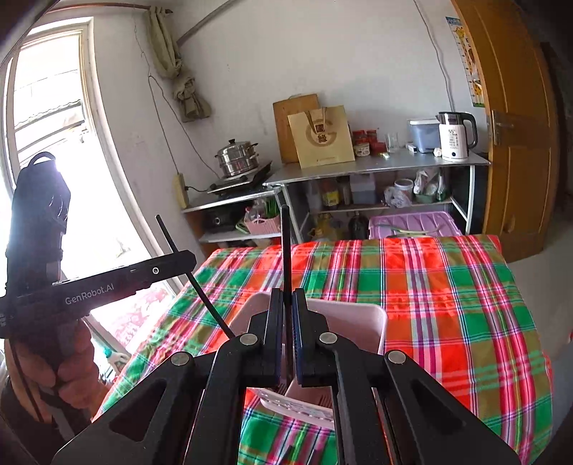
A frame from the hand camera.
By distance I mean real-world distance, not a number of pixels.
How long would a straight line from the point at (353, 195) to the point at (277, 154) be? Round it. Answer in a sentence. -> A string stretched from the point at (353, 195) to the point at (277, 154) would measure 60 cm.
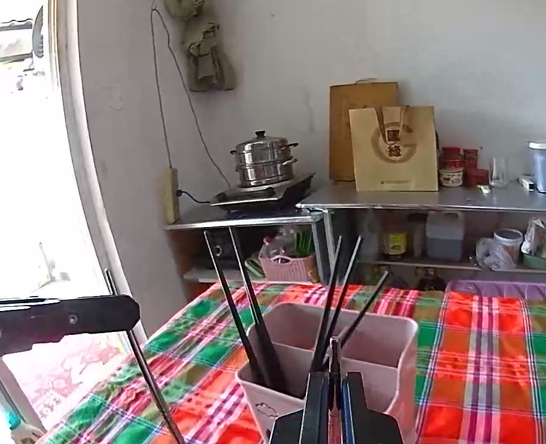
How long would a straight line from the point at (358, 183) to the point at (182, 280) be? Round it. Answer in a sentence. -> A string stretched from the point at (358, 183) to the point at (182, 280) would measure 92 cm.
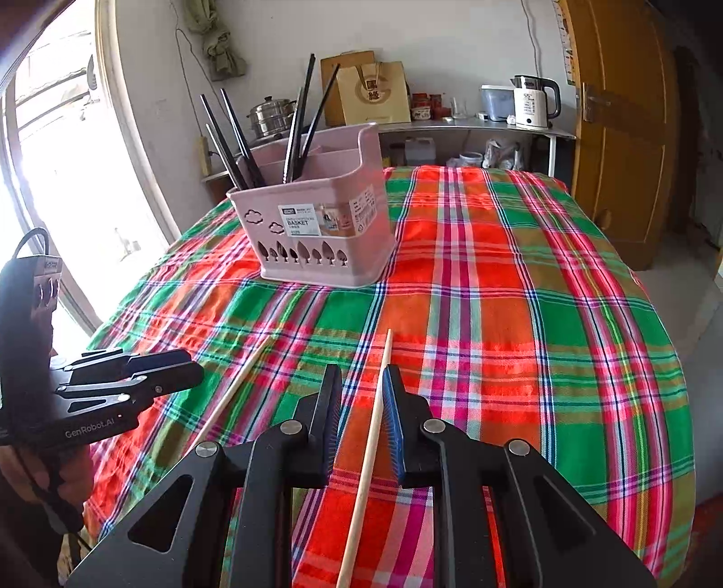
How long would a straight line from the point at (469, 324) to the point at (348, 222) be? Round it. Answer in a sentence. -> A string stretched from the point at (469, 324) to the point at (348, 222) would measure 13 cm.
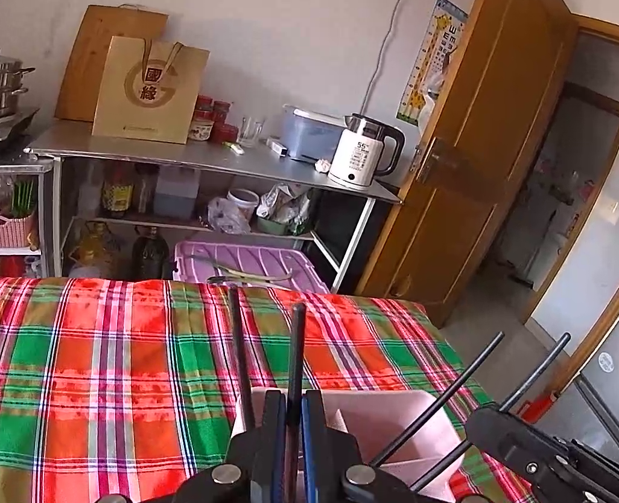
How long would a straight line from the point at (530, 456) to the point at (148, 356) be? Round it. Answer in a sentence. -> A string stretched from the point at (530, 456) to the point at (148, 356) would measure 37 cm.
